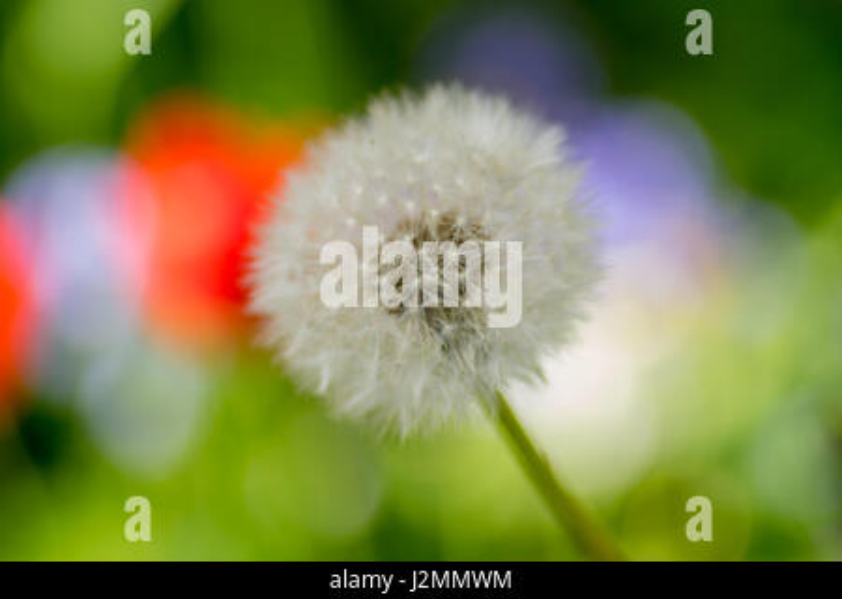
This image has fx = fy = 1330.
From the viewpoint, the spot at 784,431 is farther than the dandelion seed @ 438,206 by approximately 3.0 inches.
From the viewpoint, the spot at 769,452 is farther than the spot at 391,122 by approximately 2.5 inches.
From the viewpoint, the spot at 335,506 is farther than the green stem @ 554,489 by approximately 3.2 inches.
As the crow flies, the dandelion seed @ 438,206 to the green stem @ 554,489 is 1.5 inches.
